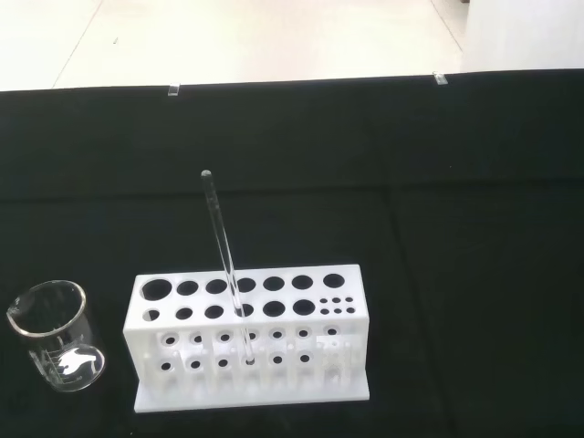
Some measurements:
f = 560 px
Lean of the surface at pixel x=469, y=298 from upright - 90°
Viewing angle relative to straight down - 50°
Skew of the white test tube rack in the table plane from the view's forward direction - 90°
